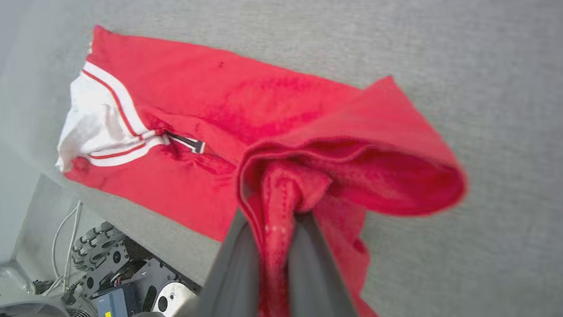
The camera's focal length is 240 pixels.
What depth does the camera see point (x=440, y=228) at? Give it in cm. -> Close to 13.7 cm.
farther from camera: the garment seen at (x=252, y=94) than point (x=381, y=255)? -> yes
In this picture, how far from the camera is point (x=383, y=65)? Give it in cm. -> The camera is 15.8 cm from point (x=383, y=65).
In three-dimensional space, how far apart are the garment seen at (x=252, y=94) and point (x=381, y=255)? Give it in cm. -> Just about 14.0 cm.
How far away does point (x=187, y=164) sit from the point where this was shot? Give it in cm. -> It's roughly 20.3 cm from the lens.
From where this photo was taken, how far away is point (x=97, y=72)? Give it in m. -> It's about 0.255 m away.
